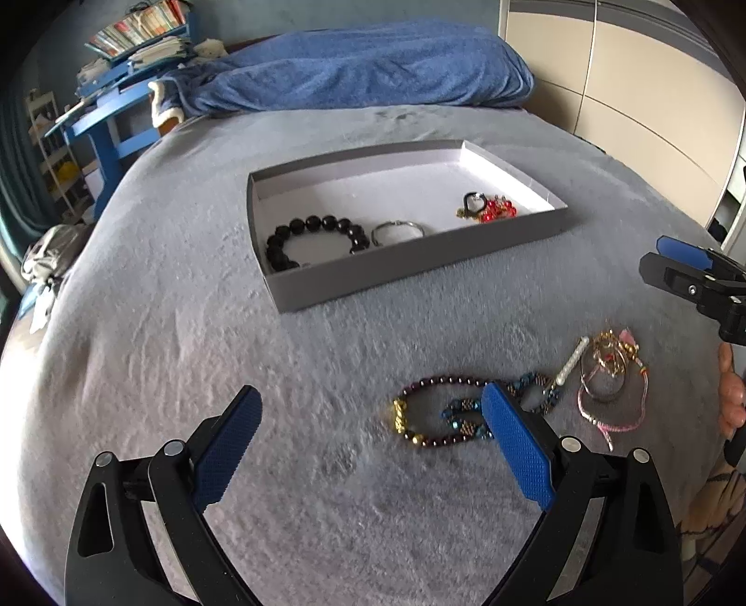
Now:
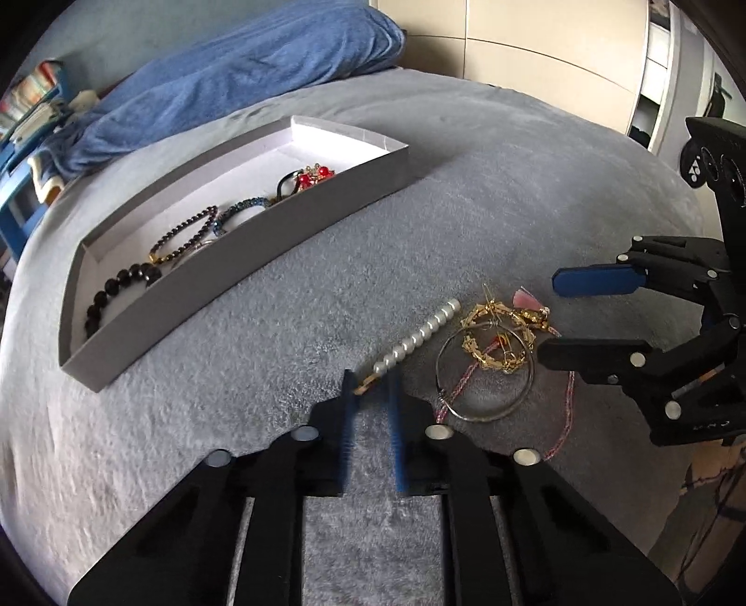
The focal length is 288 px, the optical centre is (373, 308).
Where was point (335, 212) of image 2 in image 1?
[517, 239]
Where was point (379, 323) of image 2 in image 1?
[550, 326]
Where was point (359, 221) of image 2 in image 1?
[528, 251]
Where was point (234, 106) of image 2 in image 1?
[371, 102]
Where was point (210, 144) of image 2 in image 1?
[367, 134]
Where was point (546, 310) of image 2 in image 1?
[637, 346]
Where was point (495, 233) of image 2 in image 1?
[611, 289]
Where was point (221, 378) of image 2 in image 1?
[440, 332]
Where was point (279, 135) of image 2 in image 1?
[450, 153]
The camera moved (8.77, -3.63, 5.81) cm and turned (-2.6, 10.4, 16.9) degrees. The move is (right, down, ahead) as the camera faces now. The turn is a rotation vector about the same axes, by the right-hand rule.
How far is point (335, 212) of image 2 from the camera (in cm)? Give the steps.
Match in image 1: (517, 239)
Lens distortion: too large to triangulate
Depth: about 18.8 cm
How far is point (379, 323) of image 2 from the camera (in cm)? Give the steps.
Match in image 1: (550, 326)
Lens distortion: too large to triangulate
Depth: about 14.3 cm
